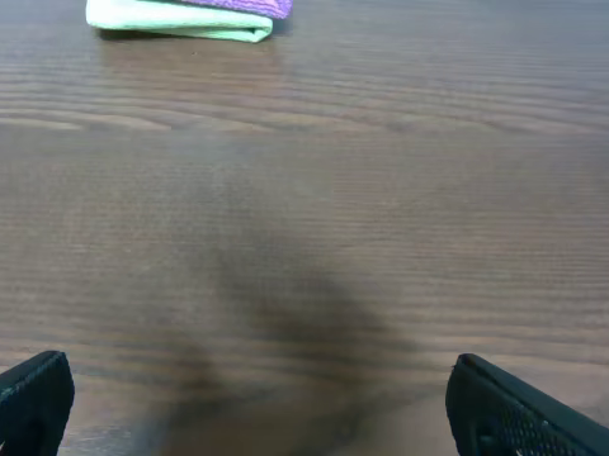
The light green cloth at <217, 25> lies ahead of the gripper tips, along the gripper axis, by 32 cm.
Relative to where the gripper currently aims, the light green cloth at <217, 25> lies 3 cm to the left and 7 cm up.
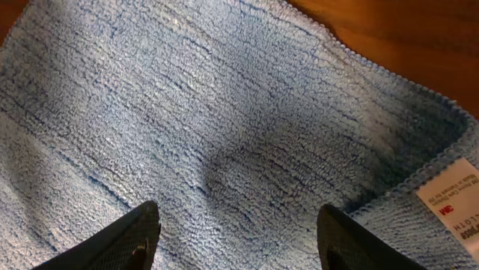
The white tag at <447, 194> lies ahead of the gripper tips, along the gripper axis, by 1 cm.
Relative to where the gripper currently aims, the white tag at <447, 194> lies 9 cm to the right and 1 cm up.
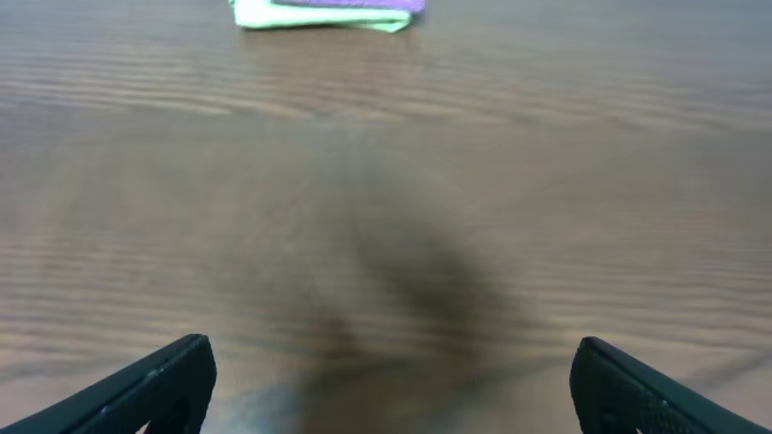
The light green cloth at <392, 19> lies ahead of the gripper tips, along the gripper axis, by 33 cm.
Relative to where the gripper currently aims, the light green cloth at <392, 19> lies 0 cm to the right and 8 cm up.
